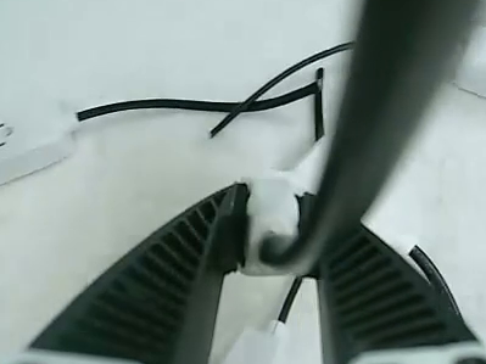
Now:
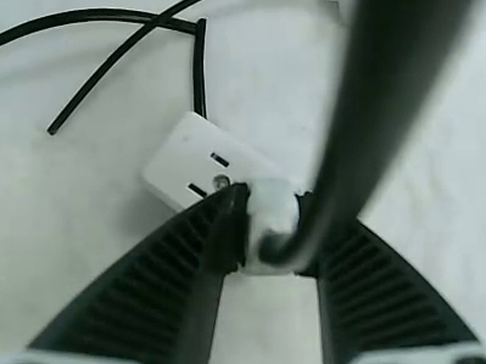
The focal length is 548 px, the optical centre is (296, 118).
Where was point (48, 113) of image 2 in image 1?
[197, 132]
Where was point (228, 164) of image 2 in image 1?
hidden
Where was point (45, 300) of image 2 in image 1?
hidden
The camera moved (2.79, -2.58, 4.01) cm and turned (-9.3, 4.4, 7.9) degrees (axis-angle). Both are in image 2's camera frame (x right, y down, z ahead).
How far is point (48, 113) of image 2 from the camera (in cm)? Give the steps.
Same point in image 1: (197, 132)
Lens distortion: small
Corrected for the turn = (197, 132) rotated by (9.3, -4.4, -7.9) degrees = (149, 59)
Shift in x = 149 - 48 = 101 px
Pixels from centre = 149 - 296 = -147 px
Depth = (focal length × move right - pixels from centre × move ahead) / shift = (548 × 2.79 - (-147) × 4.01) / 101 = (1528.92 - (-589.47)) / 101 = 2118.39 / 101 = 21.0 cm
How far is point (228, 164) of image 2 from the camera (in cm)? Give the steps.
Same point in image 1: hidden, so can't triangulate
Estimated depth ≈ 16.8 cm
